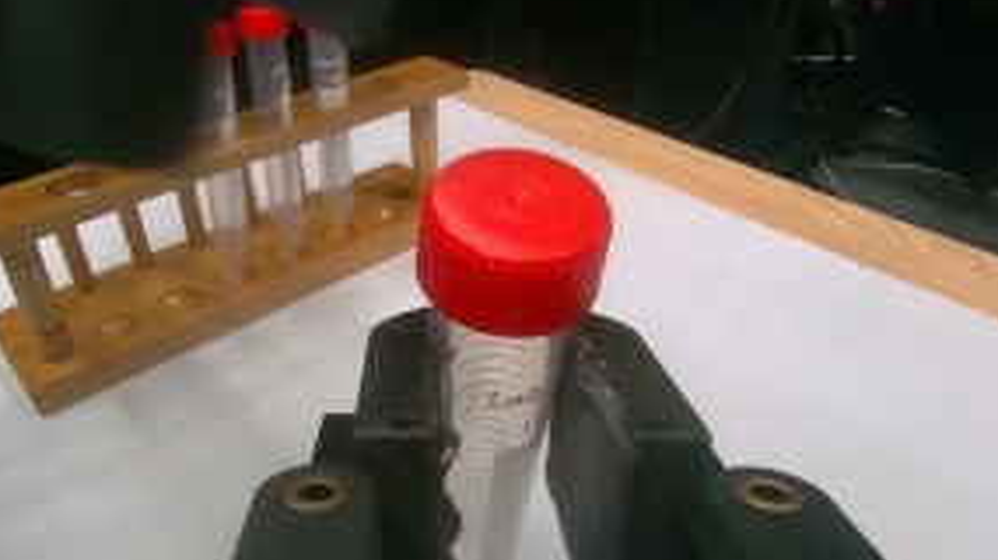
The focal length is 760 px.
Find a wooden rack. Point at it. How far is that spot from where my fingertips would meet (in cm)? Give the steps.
Where the fingertips would meet: pixel (482, 379), depth ~ 11.2 cm
Wooden rack: pixel (92, 330), depth ~ 33.8 cm
Forward = object depth - fingertip depth = 33.8 - 11.2 = 22.6 cm
Right of the fingertips ~ -15.5 cm
Down from the fingertips ~ -0.8 cm
Distance = sqrt(forward**2 + right**2 + down**2) = sqrt(22.6**2 + (-15.5)**2 + (-0.8)**2) = 27.4 cm
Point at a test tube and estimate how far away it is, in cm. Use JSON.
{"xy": [513, 225], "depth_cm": 6.8}
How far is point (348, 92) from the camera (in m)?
0.36
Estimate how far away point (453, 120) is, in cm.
54.5
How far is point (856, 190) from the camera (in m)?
1.71
